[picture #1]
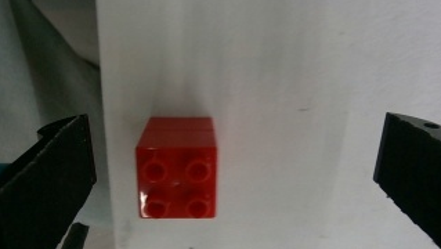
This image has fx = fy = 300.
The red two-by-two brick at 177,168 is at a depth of 11.4 cm.
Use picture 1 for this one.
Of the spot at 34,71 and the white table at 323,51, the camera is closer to the white table at 323,51.
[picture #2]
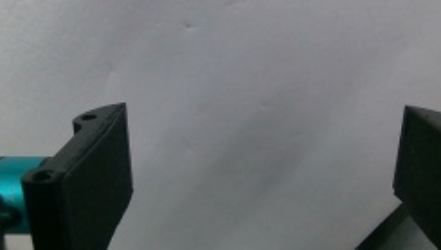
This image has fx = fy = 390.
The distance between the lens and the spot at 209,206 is 17.1 cm.
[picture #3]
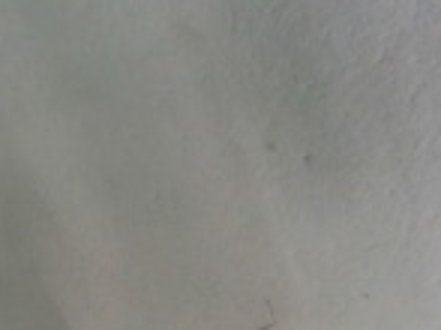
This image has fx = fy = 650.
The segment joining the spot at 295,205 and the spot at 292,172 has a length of 0.7 cm.
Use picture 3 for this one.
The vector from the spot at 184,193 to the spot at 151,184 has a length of 0.7 cm.
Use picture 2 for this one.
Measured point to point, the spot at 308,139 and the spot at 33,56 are 11.8 cm apart.
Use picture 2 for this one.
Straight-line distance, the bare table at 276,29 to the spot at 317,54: 1.9 cm.
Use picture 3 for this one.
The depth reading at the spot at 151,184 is 12.5 cm.
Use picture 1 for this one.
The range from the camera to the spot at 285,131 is 15.6 cm.
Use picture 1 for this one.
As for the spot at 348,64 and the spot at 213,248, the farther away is the spot at 213,248.
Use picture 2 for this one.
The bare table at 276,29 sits 15.0 cm from the camera.
